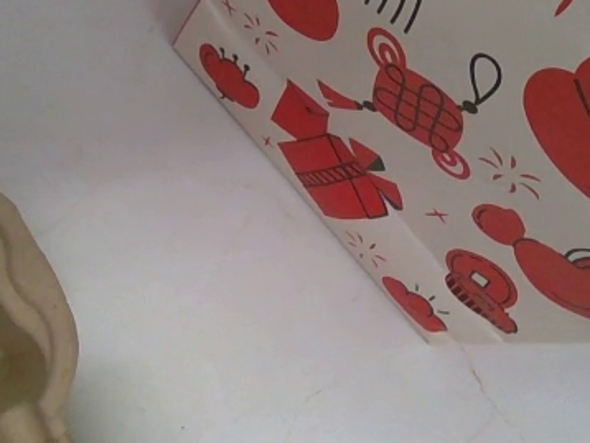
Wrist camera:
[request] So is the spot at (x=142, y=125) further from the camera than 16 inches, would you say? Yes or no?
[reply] No.
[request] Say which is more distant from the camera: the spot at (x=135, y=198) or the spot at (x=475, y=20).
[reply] The spot at (x=135, y=198).
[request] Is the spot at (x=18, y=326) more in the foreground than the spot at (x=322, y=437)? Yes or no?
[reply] Yes.
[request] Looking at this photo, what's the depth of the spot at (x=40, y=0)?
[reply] 11.6 inches.
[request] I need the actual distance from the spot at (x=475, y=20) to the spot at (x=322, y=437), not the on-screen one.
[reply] roughly 8.4 inches
